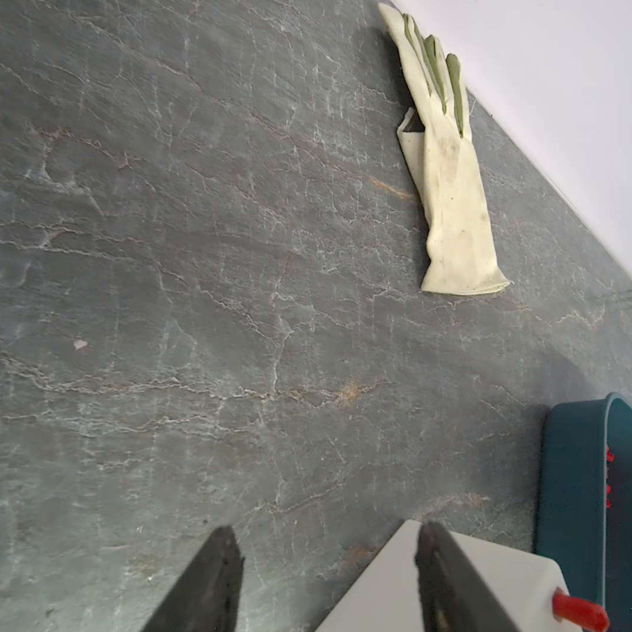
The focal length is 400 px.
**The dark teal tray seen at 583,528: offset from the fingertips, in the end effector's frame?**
right: 23.7 cm, down: 23.1 cm, forward: 18.1 cm

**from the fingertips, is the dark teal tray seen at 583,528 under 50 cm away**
yes

